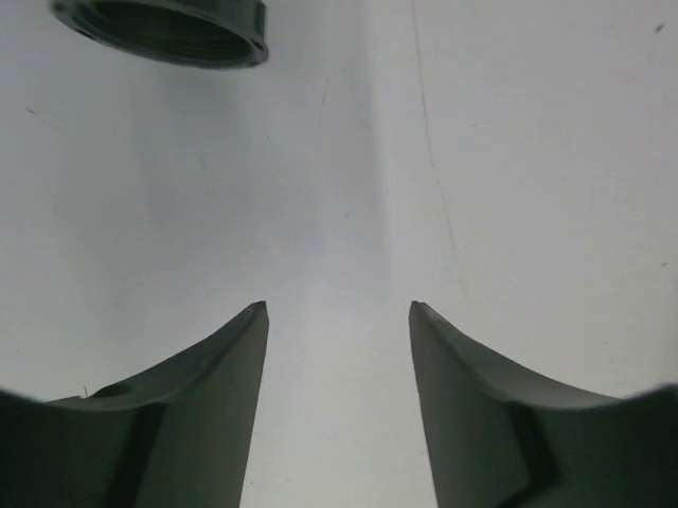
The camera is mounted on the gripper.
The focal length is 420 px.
### Teleop check — nudging the hand 5 centimeters forward, would it still be short of the dark grey pipe fitting? Yes or no?
Yes

### Looking down from my wrist, is the dark grey pipe fitting off to my left? Yes or no?
Yes

